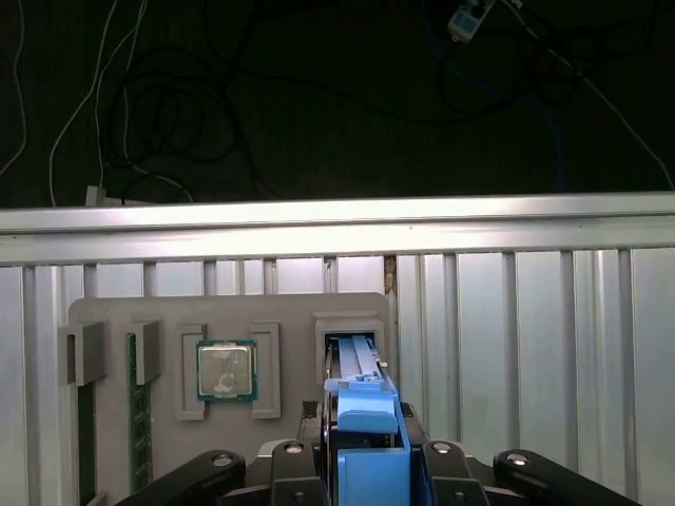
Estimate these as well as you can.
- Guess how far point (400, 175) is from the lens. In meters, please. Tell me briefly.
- The range from the camera to point (400, 175) is 1.117 meters.
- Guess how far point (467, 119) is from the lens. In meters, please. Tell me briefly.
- The range from the camera to point (467, 119) is 1.123 meters.
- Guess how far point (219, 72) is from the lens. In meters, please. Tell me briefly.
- The range from the camera to point (219, 72) is 1.108 meters.
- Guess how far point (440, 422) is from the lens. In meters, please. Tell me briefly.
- The range from the camera to point (440, 422) is 0.279 meters.
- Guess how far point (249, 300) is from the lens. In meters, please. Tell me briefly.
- The range from the camera to point (249, 300) is 0.268 meters.
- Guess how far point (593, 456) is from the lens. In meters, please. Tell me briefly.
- The range from the camera to point (593, 456) is 0.280 meters.
